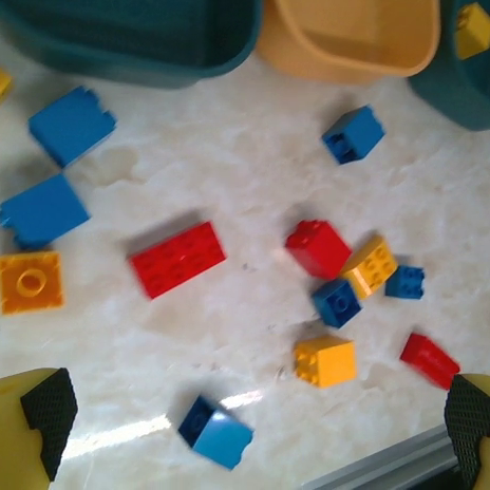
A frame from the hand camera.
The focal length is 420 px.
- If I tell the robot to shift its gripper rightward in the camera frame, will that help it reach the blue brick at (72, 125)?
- no
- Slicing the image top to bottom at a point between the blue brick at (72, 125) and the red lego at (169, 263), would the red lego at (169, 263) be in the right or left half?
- right
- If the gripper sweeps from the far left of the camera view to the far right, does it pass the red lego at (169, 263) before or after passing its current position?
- before
